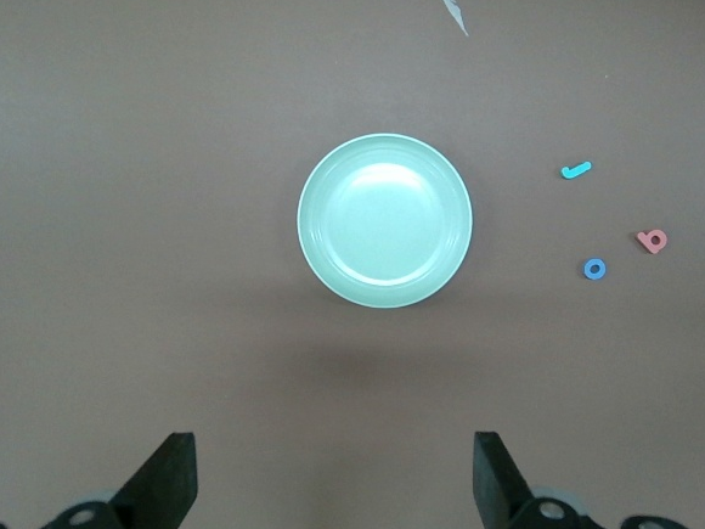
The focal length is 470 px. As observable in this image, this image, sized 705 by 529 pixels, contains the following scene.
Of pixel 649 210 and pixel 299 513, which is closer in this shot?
pixel 649 210

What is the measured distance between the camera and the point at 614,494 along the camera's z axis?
0.586 m

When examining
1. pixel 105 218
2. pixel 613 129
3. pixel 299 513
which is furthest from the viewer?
pixel 299 513

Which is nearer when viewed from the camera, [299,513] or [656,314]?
[656,314]

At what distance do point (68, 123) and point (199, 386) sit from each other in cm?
35.6

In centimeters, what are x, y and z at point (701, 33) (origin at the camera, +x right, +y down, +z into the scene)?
(38.4, -25.4, 50.3)

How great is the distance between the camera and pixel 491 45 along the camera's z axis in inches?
20.49

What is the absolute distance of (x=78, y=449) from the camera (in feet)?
2.064

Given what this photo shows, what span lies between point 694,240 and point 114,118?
69.7cm

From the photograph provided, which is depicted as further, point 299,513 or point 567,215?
point 299,513

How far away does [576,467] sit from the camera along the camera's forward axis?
585mm

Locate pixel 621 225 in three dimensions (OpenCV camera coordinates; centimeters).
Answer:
(31.5, -4.5, 53.9)

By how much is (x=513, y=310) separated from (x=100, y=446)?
1.845ft

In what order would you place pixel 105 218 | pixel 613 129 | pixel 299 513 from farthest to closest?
1. pixel 299 513
2. pixel 105 218
3. pixel 613 129

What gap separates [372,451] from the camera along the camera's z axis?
1.971 feet

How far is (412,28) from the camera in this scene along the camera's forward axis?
52.4 cm

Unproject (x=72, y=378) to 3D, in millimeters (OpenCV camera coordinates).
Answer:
(-362, 148, 615)

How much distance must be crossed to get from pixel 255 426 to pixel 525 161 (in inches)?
18.32

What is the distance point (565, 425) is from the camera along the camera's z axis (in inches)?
22.76

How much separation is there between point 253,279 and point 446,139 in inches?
11.16

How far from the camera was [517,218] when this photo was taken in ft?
1.793

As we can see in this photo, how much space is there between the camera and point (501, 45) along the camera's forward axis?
520mm

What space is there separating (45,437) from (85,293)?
208mm
